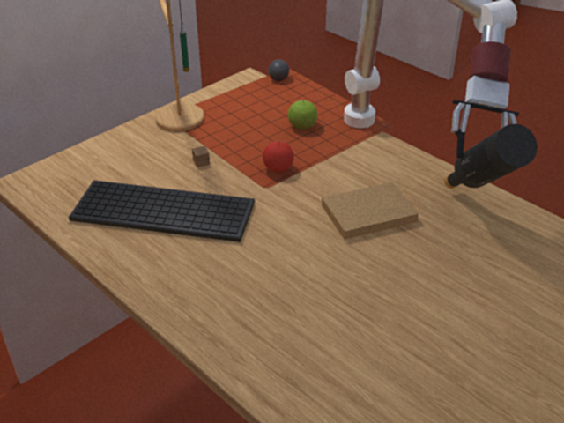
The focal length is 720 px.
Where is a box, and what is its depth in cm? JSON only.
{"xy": [368, 210], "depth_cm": 145.8}
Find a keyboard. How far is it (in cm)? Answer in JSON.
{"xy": [164, 211], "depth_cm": 146.5}
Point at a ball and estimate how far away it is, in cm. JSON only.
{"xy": [278, 70], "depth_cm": 189.2}
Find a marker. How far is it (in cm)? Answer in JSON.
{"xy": [184, 48], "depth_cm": 150.2}
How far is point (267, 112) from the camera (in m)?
1.804
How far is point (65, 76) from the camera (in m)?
1.869
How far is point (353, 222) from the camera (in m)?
1.427
